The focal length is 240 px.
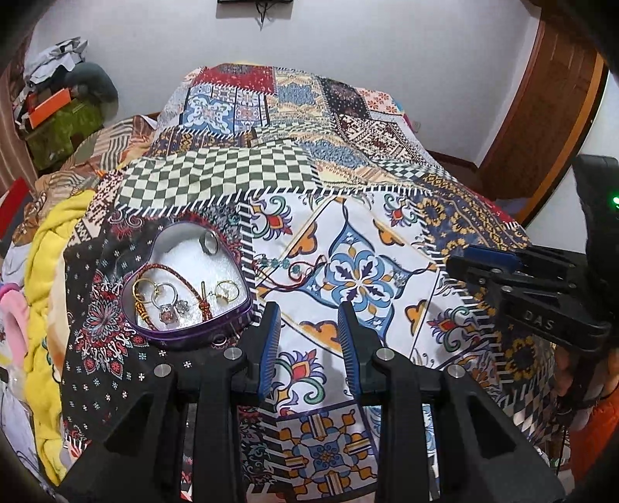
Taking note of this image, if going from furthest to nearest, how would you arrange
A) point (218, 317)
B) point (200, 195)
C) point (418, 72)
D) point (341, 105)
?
point (418, 72) → point (341, 105) → point (200, 195) → point (218, 317)

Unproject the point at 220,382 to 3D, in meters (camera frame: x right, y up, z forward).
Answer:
(-0.028, -0.042, 0.062)

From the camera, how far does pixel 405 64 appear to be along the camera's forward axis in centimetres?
111.6

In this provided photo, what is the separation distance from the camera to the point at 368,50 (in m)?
1.038

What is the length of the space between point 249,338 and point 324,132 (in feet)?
1.518

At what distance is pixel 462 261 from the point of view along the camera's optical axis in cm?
16.2

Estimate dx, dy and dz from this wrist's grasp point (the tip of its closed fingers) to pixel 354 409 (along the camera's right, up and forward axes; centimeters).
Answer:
(3.1, -7.8, 0.8)

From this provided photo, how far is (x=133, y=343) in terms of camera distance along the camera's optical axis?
134mm

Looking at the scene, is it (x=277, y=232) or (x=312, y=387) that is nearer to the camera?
(x=312, y=387)

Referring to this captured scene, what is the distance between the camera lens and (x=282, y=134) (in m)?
0.403

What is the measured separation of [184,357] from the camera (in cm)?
14.3

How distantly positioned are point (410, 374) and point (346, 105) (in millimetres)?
722

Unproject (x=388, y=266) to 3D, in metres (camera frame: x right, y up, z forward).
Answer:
(0.079, -0.017, 0.232)

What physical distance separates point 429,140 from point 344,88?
4.560ft

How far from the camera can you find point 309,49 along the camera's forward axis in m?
1.020

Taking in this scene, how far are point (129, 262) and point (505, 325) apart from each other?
355 mm

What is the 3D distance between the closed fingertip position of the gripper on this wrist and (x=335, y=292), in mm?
80

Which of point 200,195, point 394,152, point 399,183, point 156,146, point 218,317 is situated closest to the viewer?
point 218,317

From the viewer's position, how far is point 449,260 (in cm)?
17.3

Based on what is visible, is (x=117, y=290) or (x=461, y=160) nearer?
(x=117, y=290)

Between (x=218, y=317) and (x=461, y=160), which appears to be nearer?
(x=218, y=317)

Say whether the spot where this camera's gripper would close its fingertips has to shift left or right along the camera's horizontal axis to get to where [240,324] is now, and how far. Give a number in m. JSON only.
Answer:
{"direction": "left", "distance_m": 0.051}

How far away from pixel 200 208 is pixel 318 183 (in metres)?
0.133

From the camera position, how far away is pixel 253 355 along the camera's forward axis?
0.079m

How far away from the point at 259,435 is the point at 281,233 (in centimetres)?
17.3

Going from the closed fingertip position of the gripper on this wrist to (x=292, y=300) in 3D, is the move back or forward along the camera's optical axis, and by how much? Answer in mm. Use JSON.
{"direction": "forward", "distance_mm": 61}

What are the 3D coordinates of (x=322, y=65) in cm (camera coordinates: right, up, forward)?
(7.1, 110.5, 111.9)
